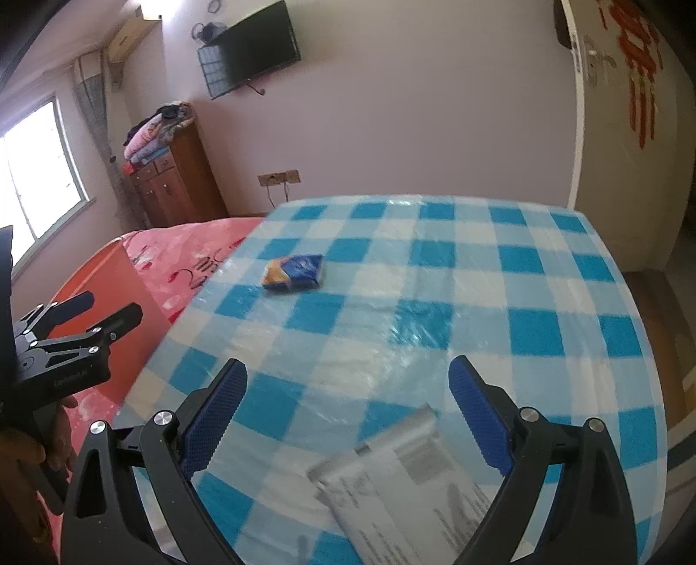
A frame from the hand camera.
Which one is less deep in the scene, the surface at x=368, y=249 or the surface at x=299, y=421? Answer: The surface at x=299, y=421.
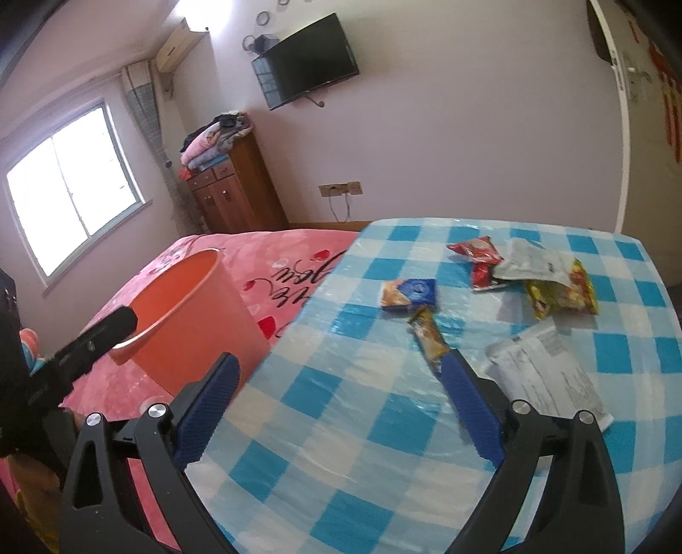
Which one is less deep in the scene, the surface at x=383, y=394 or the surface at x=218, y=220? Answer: The surface at x=383, y=394.
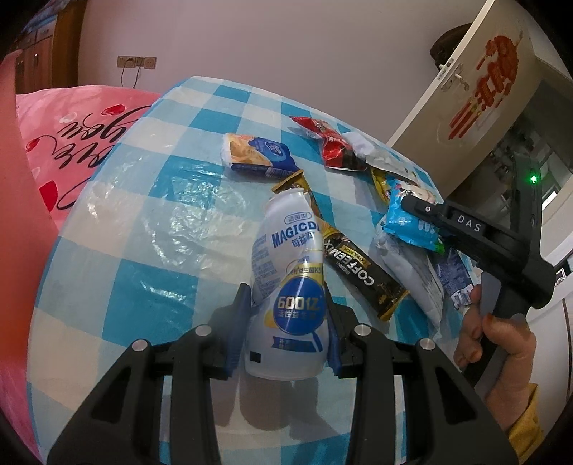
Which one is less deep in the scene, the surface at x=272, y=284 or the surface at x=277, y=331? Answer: The surface at x=277, y=331.
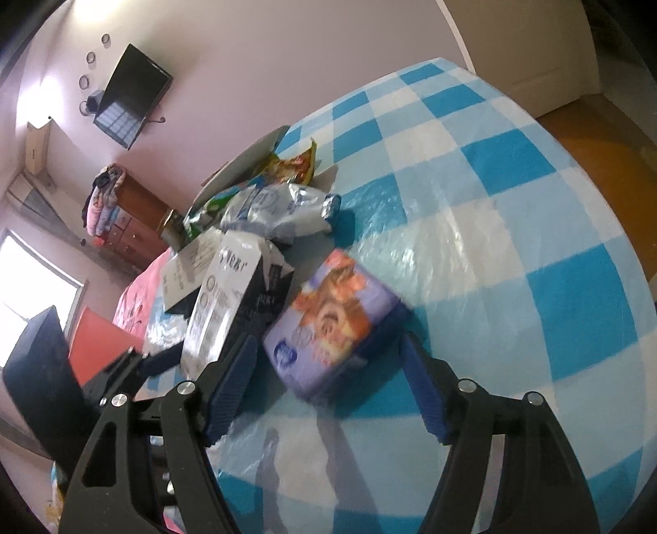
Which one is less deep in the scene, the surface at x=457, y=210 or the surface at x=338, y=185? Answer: The surface at x=457, y=210.
